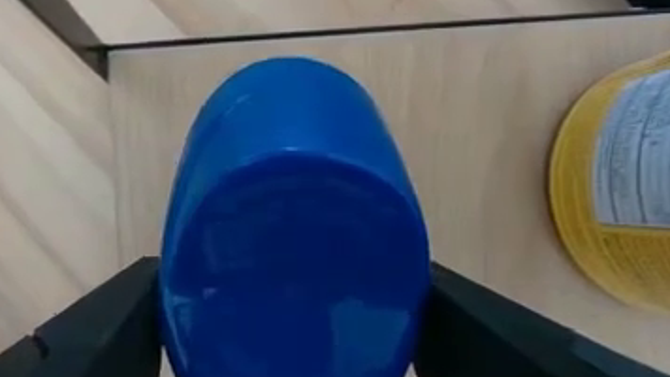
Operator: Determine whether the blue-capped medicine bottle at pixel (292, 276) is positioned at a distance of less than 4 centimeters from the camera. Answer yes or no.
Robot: no
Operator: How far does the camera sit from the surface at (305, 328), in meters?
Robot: approx. 0.09 meters
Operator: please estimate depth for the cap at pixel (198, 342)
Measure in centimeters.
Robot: approx. 9 centimeters
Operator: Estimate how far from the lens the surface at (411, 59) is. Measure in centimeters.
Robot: approx. 19 centimeters
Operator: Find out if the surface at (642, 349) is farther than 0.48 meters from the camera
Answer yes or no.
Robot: no
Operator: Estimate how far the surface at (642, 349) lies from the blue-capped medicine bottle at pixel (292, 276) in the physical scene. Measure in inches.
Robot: approx. 6 inches
